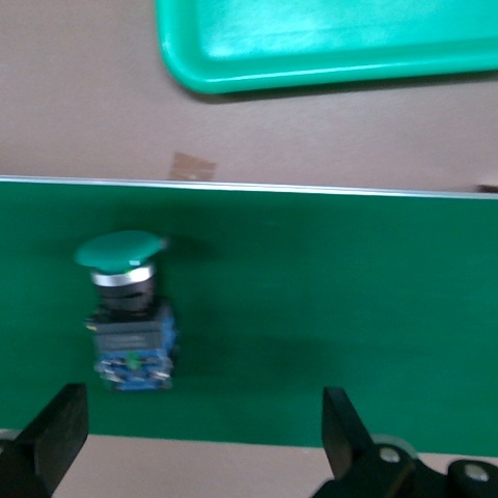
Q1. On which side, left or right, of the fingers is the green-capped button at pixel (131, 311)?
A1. left

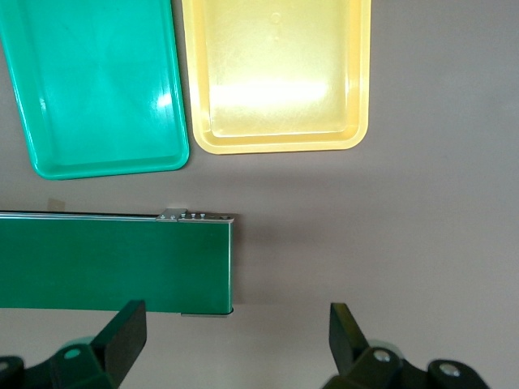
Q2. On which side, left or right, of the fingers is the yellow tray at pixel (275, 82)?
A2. right

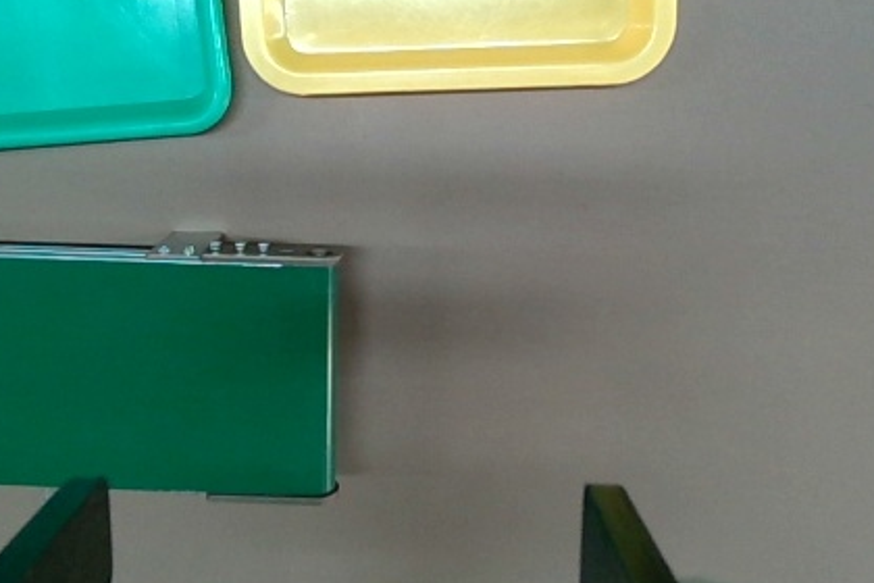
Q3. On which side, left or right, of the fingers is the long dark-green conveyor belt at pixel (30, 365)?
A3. left

